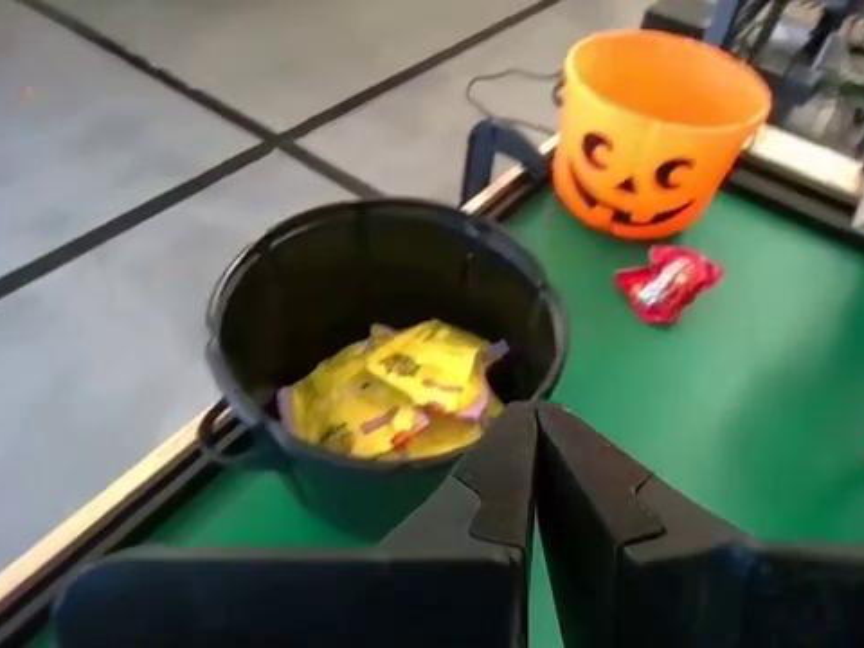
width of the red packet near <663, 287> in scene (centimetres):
7.3
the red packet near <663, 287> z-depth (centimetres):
48.2
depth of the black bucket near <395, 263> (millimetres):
369
